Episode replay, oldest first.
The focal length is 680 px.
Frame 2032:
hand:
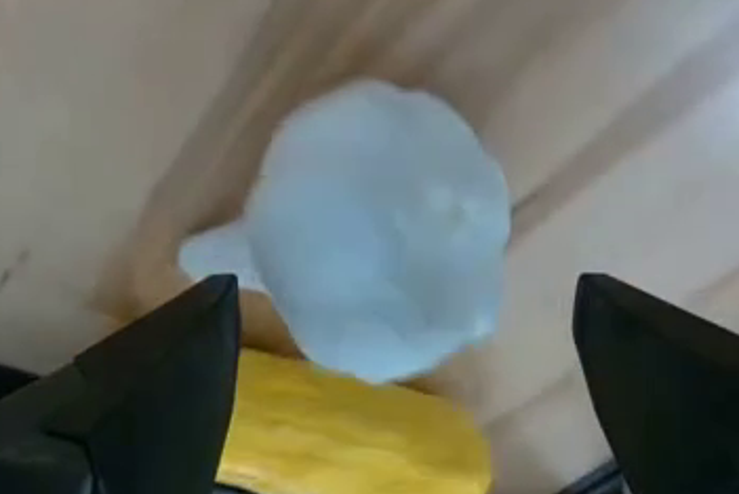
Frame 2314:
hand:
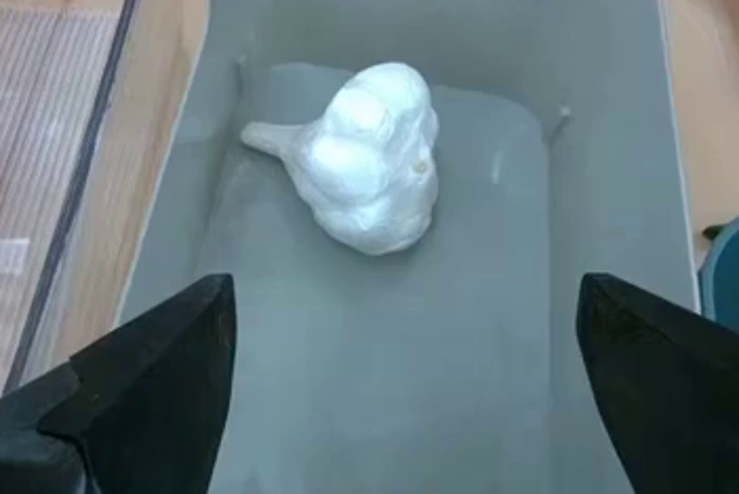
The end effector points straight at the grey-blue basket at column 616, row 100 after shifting 74 mm to the right and 10 mm up.
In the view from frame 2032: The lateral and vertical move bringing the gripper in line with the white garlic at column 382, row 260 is 4 mm to the left and 3 mm up.
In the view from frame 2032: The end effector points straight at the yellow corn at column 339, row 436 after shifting 12 mm to the left and 67 mm down.
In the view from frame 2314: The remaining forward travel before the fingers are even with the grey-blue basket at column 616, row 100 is 113 mm.
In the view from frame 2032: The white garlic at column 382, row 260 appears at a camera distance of 121 mm.
